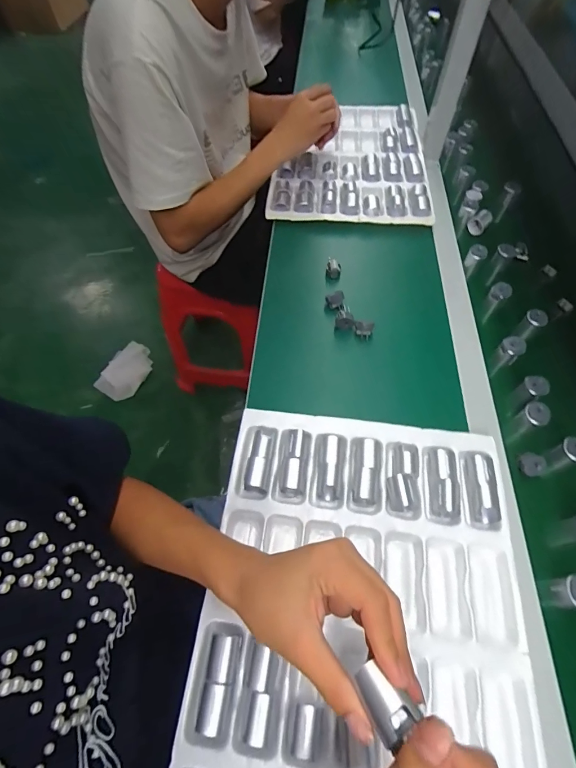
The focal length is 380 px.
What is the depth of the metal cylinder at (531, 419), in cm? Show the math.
Opposite edges: (507, 433), (550, 411)
Physical span ≈ 6.5 cm
Span in pixels = √((550 - 507)² + (433 - 411)²) = 48 px
Depth = focal length · physical span / span in pixels = 380 · 6.5 / 48 = 51.5 cm
